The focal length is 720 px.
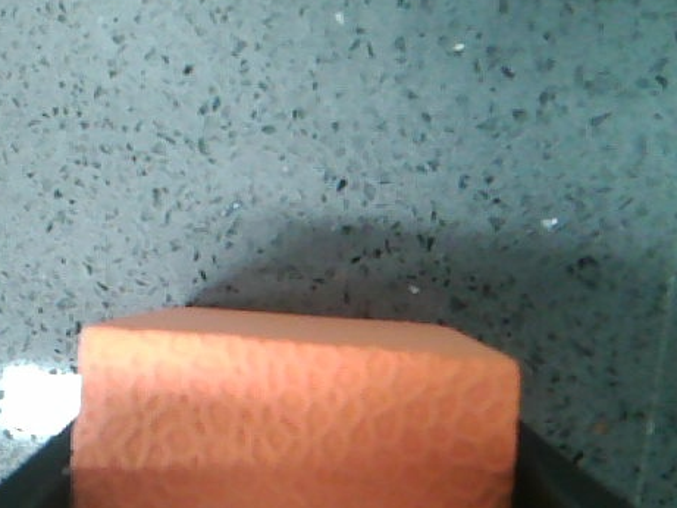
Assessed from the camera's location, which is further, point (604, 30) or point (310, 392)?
point (604, 30)

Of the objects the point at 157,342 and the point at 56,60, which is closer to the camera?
the point at 157,342

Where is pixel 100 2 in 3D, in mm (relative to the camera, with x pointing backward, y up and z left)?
(-160, 56, 53)

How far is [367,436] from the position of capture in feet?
0.322

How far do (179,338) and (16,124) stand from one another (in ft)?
0.296

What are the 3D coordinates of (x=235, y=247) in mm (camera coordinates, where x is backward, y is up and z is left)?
(-160, 1, 23)

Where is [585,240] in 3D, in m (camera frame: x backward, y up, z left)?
(-0.157, 0.003, -0.051)

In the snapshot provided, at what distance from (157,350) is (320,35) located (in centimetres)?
8.8

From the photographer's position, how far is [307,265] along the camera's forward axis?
159mm

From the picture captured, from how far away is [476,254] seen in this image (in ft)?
0.517

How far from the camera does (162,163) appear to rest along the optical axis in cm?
16.0

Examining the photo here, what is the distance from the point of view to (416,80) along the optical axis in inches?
6.20

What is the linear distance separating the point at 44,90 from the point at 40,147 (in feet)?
0.042

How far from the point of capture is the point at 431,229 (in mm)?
158

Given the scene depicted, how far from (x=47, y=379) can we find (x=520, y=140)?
0.386ft

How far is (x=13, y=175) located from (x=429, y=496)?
0.389ft

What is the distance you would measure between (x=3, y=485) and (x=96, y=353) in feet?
0.067

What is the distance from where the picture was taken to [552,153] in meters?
0.157

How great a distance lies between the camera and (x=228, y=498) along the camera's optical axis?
9.7 centimetres

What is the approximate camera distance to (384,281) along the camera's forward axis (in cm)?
15.8

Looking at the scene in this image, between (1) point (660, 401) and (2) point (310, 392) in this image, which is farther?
(1) point (660, 401)
